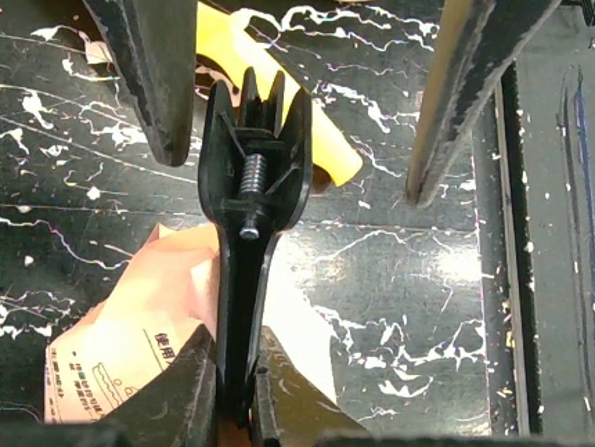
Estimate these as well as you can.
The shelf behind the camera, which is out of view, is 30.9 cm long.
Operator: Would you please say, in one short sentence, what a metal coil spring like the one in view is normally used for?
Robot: It is normally used to push or pull parts back into position.
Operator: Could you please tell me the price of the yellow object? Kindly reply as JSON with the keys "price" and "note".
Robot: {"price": null, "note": "The price can't be told from the photo."}
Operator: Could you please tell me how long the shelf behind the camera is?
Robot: 30.9 cm long
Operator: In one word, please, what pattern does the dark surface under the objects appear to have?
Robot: Marble
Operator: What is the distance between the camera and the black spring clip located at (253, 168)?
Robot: Estimated at 12.6 cm.
